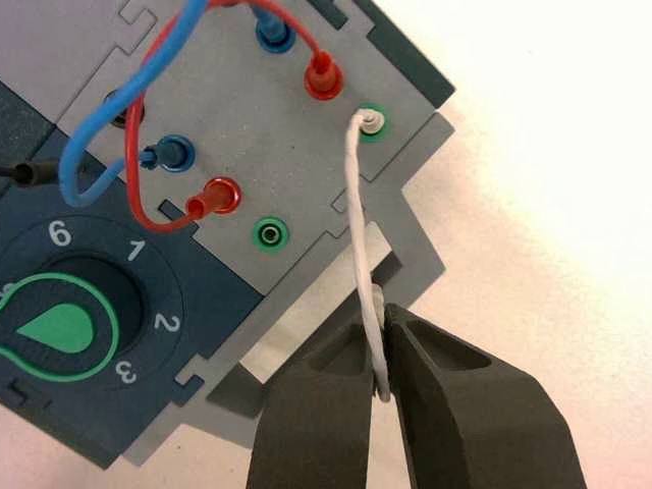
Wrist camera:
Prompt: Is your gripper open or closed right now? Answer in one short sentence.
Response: My gripper is closed or very nearly so, with its fingertips together.

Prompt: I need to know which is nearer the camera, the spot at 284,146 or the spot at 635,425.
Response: spot at 284,146

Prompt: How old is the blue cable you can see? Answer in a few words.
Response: Can't tell from the photo

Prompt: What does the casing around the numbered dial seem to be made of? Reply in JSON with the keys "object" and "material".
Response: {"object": "casing around the numbered dial", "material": "plastic"}

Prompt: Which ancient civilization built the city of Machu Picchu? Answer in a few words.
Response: The Inca civilization

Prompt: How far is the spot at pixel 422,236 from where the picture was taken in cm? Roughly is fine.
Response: 17

